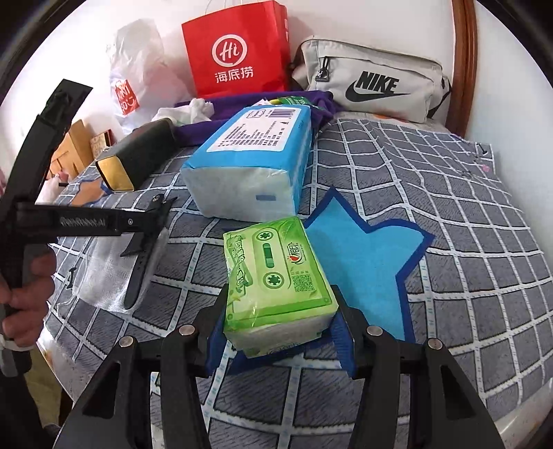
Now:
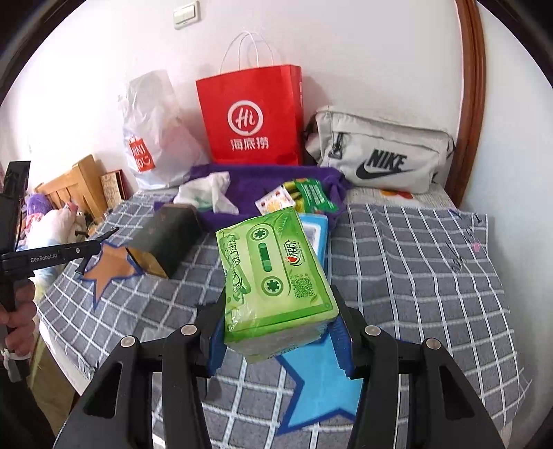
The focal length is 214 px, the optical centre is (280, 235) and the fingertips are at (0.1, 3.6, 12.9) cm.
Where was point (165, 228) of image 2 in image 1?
[137, 136]
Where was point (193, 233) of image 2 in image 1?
[167, 145]
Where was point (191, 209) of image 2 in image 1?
[167, 122]
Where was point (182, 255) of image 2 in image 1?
[153, 168]
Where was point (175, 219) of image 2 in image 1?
[149, 130]
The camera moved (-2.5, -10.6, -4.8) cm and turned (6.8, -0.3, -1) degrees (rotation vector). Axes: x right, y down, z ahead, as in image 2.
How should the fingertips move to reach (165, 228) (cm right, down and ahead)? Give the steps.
Match in image 1: (137, 136)
Lens distortion: too large to triangulate
Estimated depth ≈ 29.4 cm
Right of the camera ≈ -17.7 cm
Down from the camera ≈ -1.0 cm
Offset = (right, down, depth) − fingertips = (-17.7, -1.0, 29.4) − (0.1, 3.6, 12.9) = (-17.8, -4.6, 16.5) cm
Between the fingers? no
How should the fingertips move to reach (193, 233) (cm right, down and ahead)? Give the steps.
Match in image 1: (167, 145)
Lens distortion: too large to triangulate
Estimated depth ≈ 34.5 cm
Right of the camera ≈ -15.1 cm
Down from the camera ≈ -0.2 cm
Offset = (right, down, depth) − fingertips = (-15.1, -0.2, 34.5) − (0.1, 3.6, 12.9) = (-15.2, -3.8, 21.6) cm
Between the fingers? no
